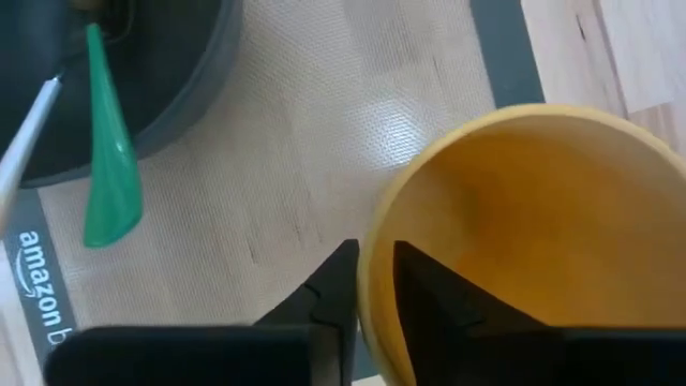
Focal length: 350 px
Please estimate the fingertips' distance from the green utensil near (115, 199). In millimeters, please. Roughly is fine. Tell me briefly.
About 76 millimeters straight-line.
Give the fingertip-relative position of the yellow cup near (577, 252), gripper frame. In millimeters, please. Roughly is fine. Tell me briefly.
Roughly 63 millimeters to the right, 0 millimeters up and 1 millimeter forward.
